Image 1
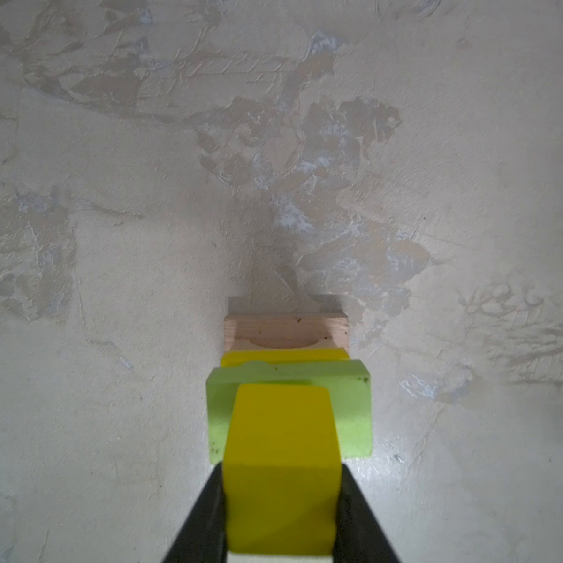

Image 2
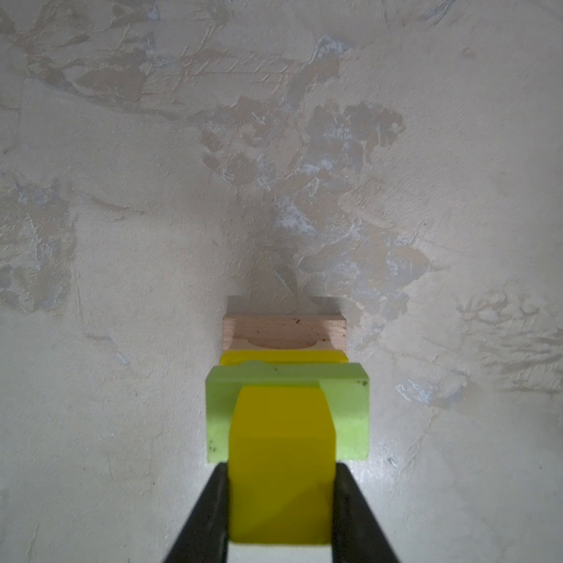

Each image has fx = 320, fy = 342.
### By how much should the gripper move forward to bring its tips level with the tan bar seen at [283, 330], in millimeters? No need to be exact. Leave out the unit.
93

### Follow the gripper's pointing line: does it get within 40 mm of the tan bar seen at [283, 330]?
yes

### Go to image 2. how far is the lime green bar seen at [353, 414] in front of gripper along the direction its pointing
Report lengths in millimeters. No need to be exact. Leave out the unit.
20

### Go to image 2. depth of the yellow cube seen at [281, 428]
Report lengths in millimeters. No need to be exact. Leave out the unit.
86

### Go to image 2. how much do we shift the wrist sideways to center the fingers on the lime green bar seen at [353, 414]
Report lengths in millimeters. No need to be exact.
27 right

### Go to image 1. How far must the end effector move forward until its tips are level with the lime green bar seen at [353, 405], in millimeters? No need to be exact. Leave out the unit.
20

